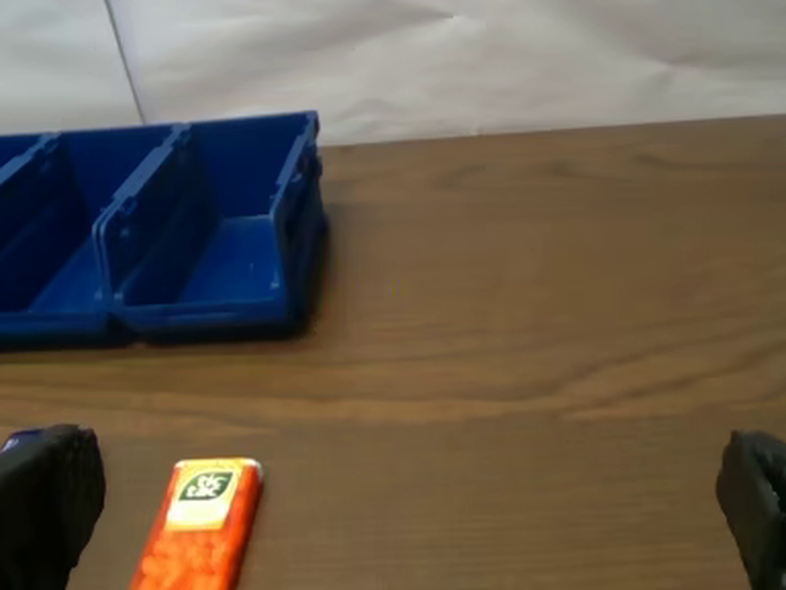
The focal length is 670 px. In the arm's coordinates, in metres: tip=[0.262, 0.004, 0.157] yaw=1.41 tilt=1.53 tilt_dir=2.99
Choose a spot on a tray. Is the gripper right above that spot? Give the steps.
Tray: pixel (56, 243)
Where the gripper would land: below the picture
Offset right in the picture ≈ -0.274 m
Offset up in the picture ≈ 0.317 m
Picture right, in the arm's axes = (cos(yaw), sin(yaw)) = (cos(1.41), sin(1.41)) = (0.160, 0.987)
Picture up, in the arm's axes = (-sin(yaw), cos(yaw)) = (-0.987, 0.160)
Move = offset right · picture right + offset up · picture up = -0.274 · (0.160, 0.987) + 0.317 · (-0.987, 0.160) = (-0.357, -0.220) m
New position = tip + move = (0.262, 0.004) + (-0.357, -0.220) = (-0.095, -0.216) m
Length of the move = √((-0.357)² + (-0.220)²) = 0.419 m
Lined up (within 0.02 m)? 0.419 ≥ 0.02, so no
